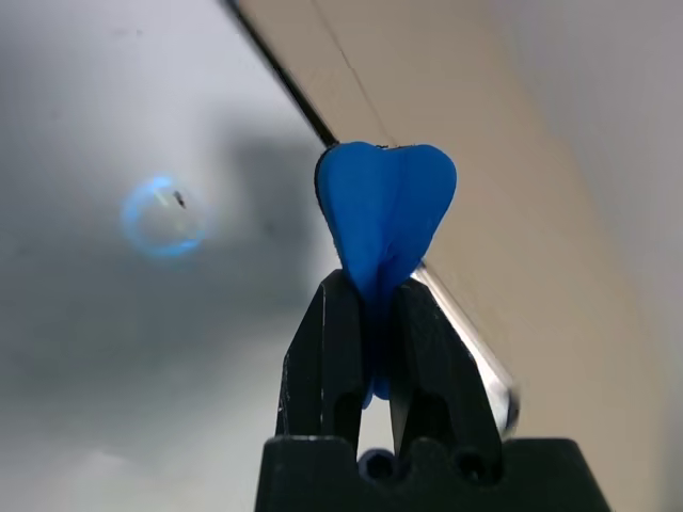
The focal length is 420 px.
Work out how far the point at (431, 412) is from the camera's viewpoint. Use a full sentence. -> The point at (431, 412) appears at a camera distance of 8.2 cm.
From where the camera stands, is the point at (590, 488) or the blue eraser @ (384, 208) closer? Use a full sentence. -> The nearer to the camera, of the point at (590, 488) and the blue eraser @ (384, 208), is the point at (590, 488).
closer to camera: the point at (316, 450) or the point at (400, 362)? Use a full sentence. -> Depth-wise, of the point at (316, 450) and the point at (400, 362), the nearer is the point at (316, 450).
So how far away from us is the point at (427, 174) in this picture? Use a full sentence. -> Seen from the camera, the point at (427, 174) lies at a depth of 10.7 cm.
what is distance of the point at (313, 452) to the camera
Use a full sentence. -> The estimated depth of the point at (313, 452) from the camera is 6.1 cm.
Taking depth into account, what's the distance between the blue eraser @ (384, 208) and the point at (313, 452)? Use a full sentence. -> In the real scene, the blue eraser @ (384, 208) and the point at (313, 452) are separated by 6.4 cm, point to point.
